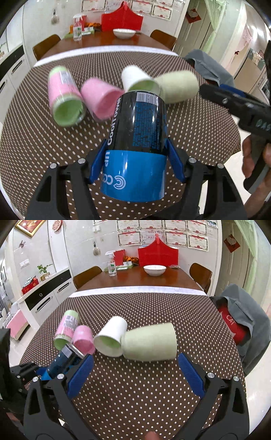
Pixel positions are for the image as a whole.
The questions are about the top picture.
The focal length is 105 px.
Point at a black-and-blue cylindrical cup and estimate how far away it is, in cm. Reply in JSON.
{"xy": [137, 140], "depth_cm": 8.8}
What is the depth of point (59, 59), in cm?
32.4
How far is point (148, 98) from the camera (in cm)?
10.8
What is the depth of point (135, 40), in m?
0.594
